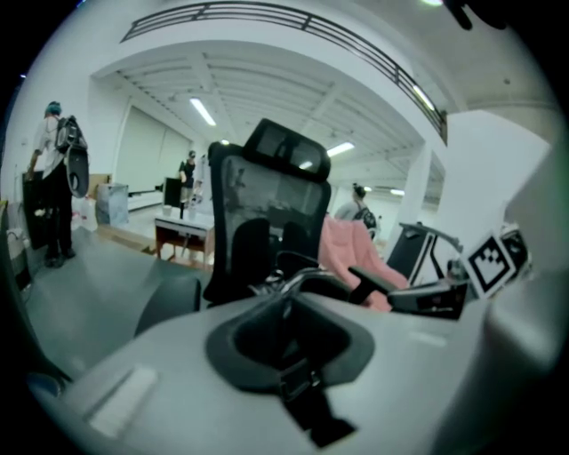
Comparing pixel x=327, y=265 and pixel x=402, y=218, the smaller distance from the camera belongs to pixel x=327, y=265.
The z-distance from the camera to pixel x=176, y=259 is 131 cm.
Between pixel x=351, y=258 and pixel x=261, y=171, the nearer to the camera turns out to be pixel x=261, y=171.
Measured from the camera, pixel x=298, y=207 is 54 cm away.
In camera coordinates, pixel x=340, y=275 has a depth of 72 cm.
